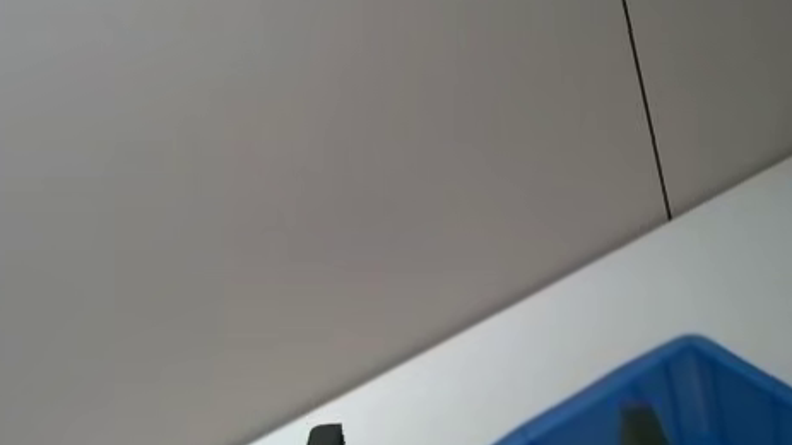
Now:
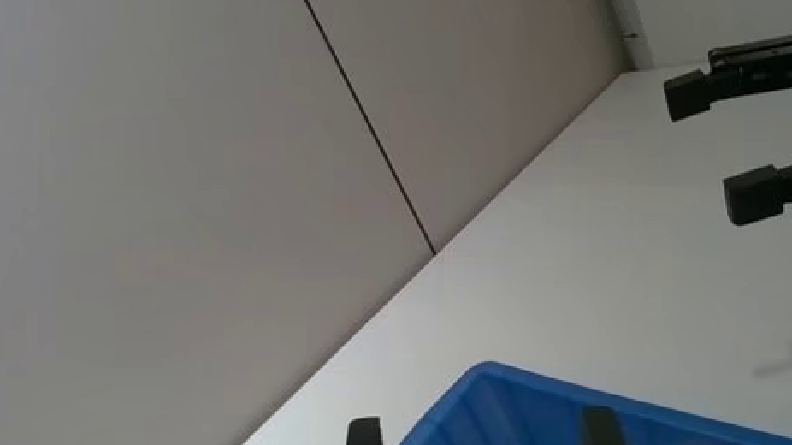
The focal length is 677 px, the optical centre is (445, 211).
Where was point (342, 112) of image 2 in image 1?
[616, 57]
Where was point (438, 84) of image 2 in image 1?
[722, 48]
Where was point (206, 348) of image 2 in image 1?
[439, 245]
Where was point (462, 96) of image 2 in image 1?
[744, 65]
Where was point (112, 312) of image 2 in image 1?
[372, 192]
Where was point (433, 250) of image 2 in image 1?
[669, 215]
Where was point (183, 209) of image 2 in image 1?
[450, 117]
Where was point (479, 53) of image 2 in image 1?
[776, 23]
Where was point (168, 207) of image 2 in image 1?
[438, 113]
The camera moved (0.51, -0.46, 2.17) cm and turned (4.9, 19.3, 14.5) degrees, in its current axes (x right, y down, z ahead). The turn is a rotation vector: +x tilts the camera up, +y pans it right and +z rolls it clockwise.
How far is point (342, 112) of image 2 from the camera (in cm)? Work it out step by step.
Same point in image 1: (616, 57)
Lens distortion: small
Without the rotation = (616, 57) rotated by (-4.9, -19.3, -14.5) degrees = (351, 111)
Disparity in x = 351 - 342 = 9 px, too small to triangulate
Depth ~ 62.2 cm
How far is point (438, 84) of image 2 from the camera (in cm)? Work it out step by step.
Same point in image 1: (722, 48)
Lens distortion: small
Without the rotation = (722, 48) rotated by (-4.9, -19.3, -14.5) degrees = (442, 85)
Disparity in x = 442 - 438 = 4 px, too small to triangulate
Depth ~ 70.1 cm
